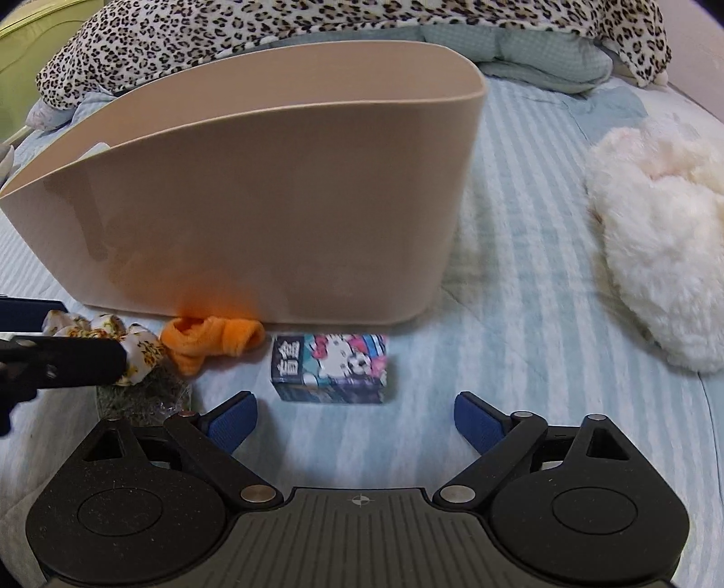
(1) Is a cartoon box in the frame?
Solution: Yes.
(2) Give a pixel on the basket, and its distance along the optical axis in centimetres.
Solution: <254, 203>, 10.5 cm
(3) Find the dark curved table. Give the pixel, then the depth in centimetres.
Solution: I don't see a dark curved table.
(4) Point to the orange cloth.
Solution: <212, 341>
